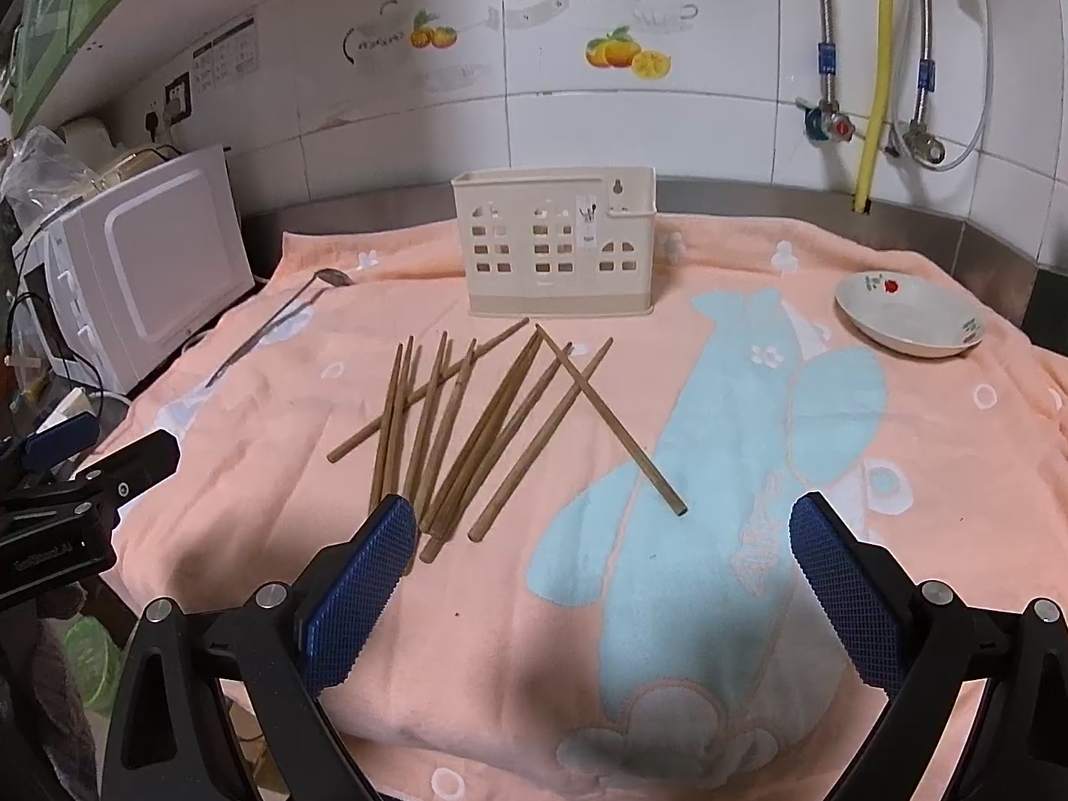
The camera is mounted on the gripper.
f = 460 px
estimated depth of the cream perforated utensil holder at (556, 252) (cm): 43.2
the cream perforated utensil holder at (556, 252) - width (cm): 19.3
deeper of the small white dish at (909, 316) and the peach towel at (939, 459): small white dish
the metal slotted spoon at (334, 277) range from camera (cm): 53.0
